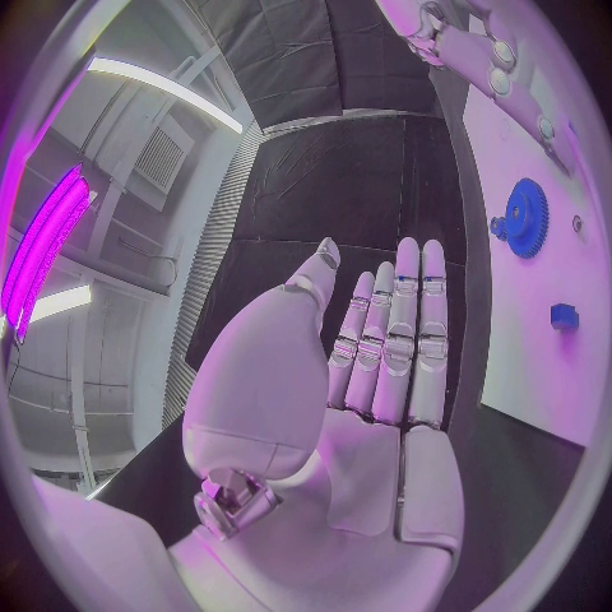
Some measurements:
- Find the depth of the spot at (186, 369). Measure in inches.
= 39.6
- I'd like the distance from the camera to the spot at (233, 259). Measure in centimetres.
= 98.2
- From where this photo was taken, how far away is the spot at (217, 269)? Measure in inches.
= 41.5
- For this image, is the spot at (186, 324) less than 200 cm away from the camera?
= Yep.
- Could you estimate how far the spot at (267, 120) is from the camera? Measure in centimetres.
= 102.4
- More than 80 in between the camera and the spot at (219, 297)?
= Nope.
